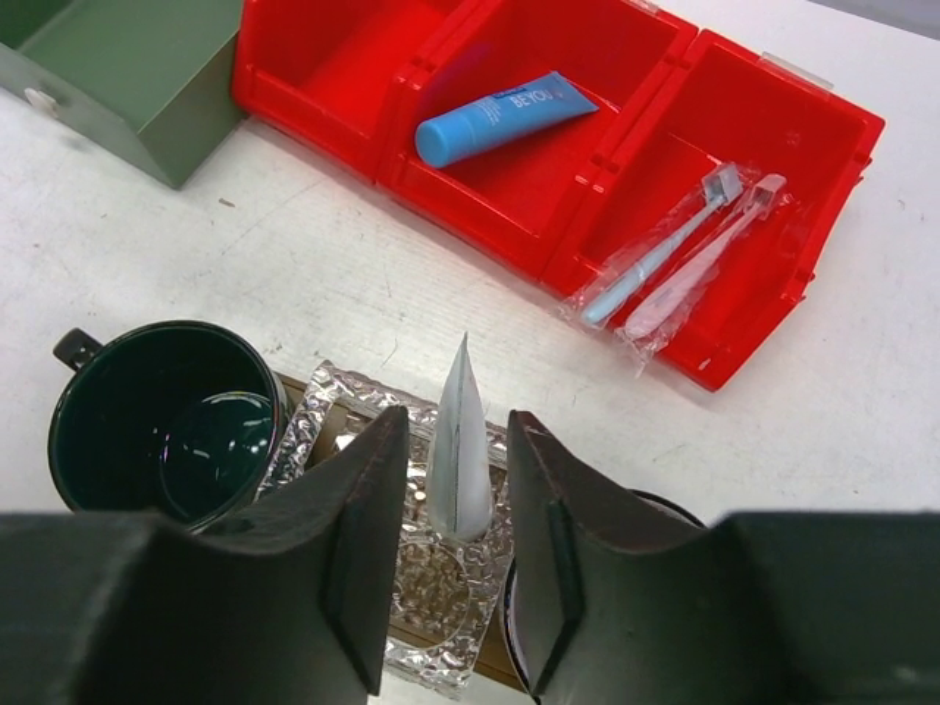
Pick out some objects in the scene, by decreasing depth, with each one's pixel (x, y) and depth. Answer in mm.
1. green drawer: [147, 81], 417 mm
2. red plastic bin: [325, 74], 414 mm
3. red plastic bin: [514, 203], 386 mm
4. red plastic bin: [726, 102], 352 mm
5. blue tube: [479, 127], 340 mm
6. wrapped toothbrush: [641, 260], 315 mm
7. dark green mug: [184, 420], 301 mm
8. wrapped toothbrush: [655, 320], 299 mm

